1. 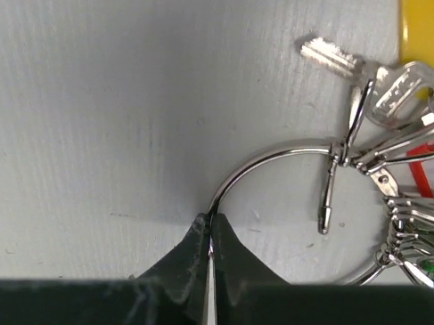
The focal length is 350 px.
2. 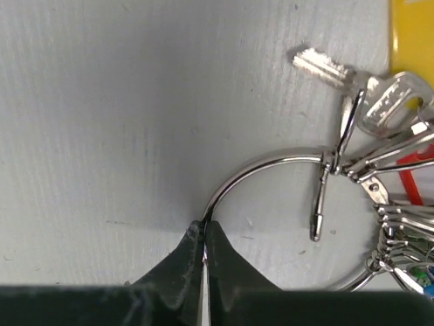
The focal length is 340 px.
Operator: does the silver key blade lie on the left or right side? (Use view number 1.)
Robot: right
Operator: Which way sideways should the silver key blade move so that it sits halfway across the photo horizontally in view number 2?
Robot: left
